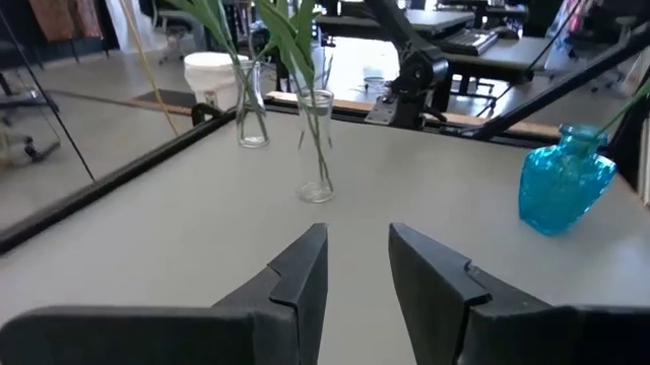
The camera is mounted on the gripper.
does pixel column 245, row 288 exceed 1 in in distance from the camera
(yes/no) yes
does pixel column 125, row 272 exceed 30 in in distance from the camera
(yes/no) no
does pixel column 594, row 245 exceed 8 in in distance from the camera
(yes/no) yes
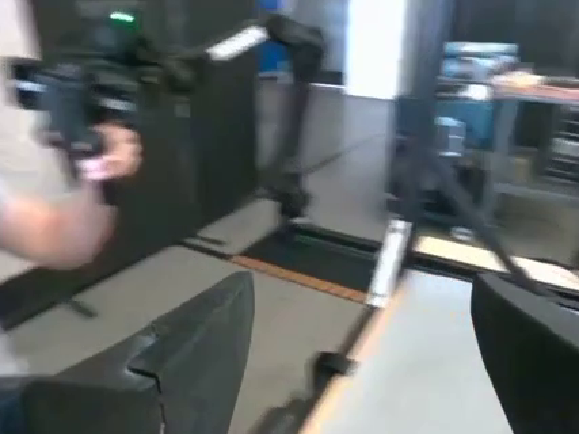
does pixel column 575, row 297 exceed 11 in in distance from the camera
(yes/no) yes
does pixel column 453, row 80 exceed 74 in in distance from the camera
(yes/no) yes
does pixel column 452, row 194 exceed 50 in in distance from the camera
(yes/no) no
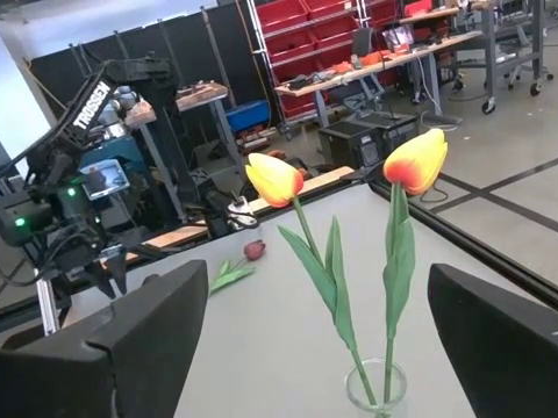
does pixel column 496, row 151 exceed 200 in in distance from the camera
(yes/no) no
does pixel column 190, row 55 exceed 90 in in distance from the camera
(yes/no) yes
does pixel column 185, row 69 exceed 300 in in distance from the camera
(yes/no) no
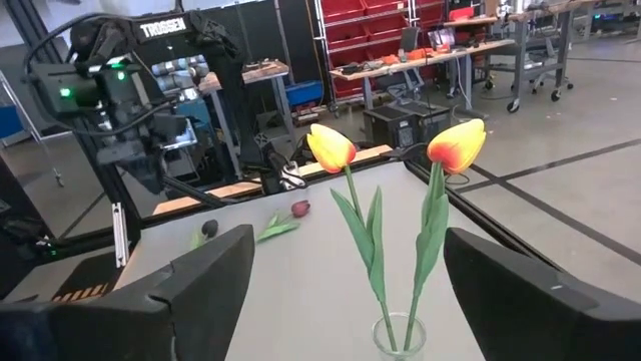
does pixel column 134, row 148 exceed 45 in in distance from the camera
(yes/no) no
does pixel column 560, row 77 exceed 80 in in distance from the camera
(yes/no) yes
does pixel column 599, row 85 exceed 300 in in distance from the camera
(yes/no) no
